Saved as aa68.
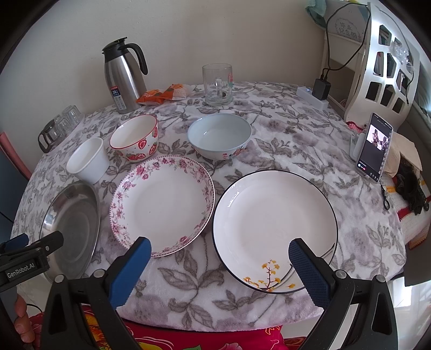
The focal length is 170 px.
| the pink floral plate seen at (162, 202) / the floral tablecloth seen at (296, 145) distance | 293 millimeters. |
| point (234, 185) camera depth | 245 millimeters. |
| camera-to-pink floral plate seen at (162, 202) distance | 264 millimeters. |
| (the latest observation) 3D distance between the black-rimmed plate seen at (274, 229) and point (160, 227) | 172 millimeters. |
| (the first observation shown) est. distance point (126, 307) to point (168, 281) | 85 millimeters. |
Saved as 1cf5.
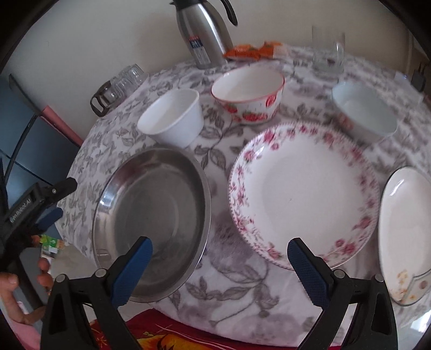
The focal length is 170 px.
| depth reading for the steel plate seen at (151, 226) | 229 millimeters. |
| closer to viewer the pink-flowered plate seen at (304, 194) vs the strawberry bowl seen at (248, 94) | The pink-flowered plate. |
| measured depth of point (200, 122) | 257 millimeters. |
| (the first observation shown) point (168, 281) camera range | 197 millimeters. |
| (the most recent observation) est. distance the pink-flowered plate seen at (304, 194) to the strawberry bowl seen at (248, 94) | 221 millimeters. |
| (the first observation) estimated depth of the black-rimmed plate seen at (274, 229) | 230 millimeters. |
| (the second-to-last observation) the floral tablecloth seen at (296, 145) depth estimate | 321 millimeters. |
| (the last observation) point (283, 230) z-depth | 166 millimeters. |
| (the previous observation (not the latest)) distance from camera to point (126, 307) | 170 millimeters. |
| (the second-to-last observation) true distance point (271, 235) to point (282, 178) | 93 millimeters. |
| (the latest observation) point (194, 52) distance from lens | 341 millimeters. |
